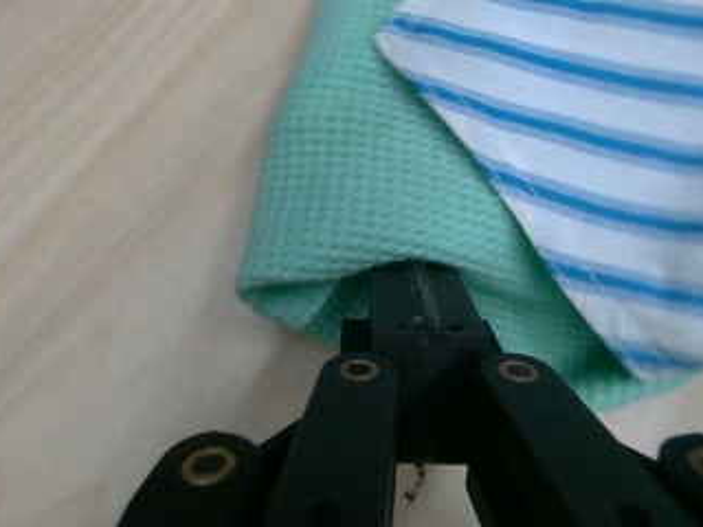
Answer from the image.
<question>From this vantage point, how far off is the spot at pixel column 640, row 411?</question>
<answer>around 107 millimetres</answer>
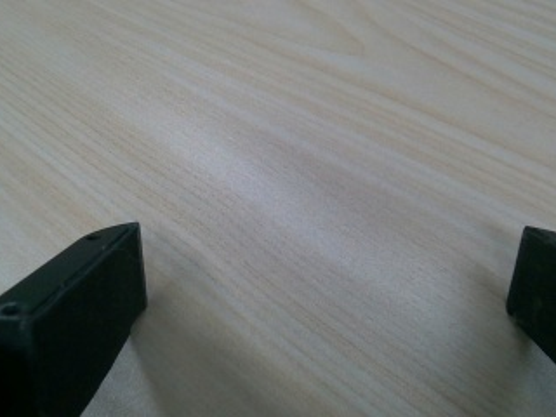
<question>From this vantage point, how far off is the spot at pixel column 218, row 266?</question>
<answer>around 104 millimetres</answer>
